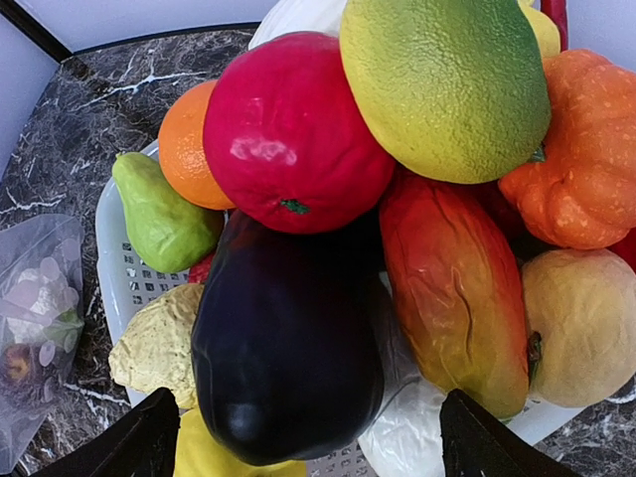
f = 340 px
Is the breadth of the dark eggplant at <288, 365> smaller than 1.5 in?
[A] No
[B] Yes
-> [A] No
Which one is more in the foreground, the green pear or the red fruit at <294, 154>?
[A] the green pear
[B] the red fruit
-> [B] the red fruit
